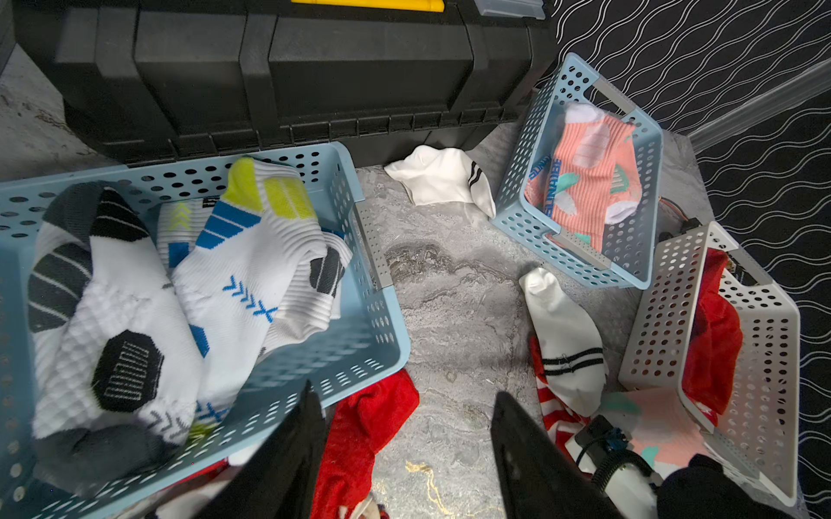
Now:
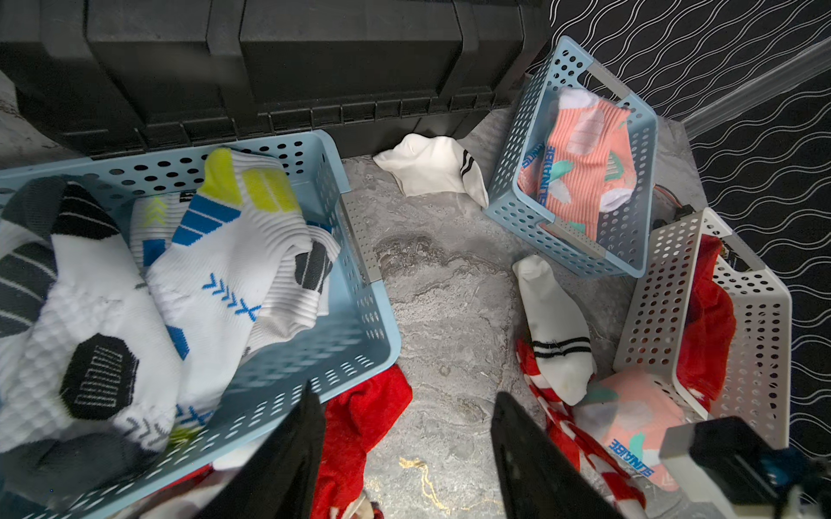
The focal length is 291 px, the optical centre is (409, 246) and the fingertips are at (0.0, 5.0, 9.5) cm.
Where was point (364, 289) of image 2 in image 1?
[375, 295]
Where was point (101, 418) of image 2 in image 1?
[127, 410]
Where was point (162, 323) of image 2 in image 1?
[185, 322]
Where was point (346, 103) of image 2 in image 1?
[362, 116]
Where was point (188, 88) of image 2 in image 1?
[218, 103]
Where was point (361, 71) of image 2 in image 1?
[377, 88]
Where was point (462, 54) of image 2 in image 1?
[472, 72]
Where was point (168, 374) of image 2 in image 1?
[190, 371]
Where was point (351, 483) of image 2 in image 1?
[360, 484]
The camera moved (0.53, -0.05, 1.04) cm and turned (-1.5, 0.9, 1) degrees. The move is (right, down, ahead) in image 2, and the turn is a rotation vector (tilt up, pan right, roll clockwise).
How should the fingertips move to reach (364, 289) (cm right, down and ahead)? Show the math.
In image 1: (375, 295)
Lens distortion: small
Without the rotation = (375, 295) rotated by (1.5, -0.9, -1) degrees = (371, 288)
Disparity in x = 371 - 364 = 7 px, too small to triangulate
Depth ≈ 26.9 cm
Right of the camera ≈ -4.2 cm
Down from the camera ≈ 3.8 cm
From the fingertips = (right, down, depth) - fingertips = (-4.2, 3.8, 26.9) - (0.0, 5.0, 9.5) = (-4.2, -1.2, 17.4) cm
Would closing now pinch that exact spot? no
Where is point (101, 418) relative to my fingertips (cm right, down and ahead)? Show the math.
In image 1: (127, 410)
Lens distortion: small
Without the rotation = (127, 410) rotated by (1.5, -0.9, -1) degrees = (125, 407)
Disparity in x = 125 - 101 = 24 px
Pixels from centre = 125 - 409 = -284 px
Depth = (focal length × move right - pixels from centre × move ahead) / disparity = (291 × 0.53 - (-284) × 1.04) / 24 = (154.23 - (-295.36)) / 24 = 449.59 / 24 = 18.7 cm
Right of the camera ≈ -19.9 cm
Down from the camera ≈ 10.4 cm
From the fingertips = (right, down, depth) - fingertips = (-19.9, 10.4, 18.7) - (0.0, 5.0, 9.5) = (-19.9, 5.4, 9.2) cm
Would closing now pinch that exact spot? no
